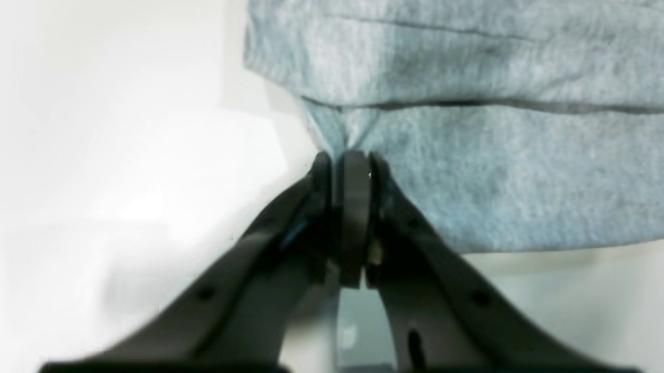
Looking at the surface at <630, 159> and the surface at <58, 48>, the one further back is the surface at <630, 159>.
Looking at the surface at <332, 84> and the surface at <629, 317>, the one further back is the surface at <629, 317>.
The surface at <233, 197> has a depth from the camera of 13 centimeters.
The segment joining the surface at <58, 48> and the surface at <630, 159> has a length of 26 centimeters.
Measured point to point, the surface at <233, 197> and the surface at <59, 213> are 6 centimeters apart.
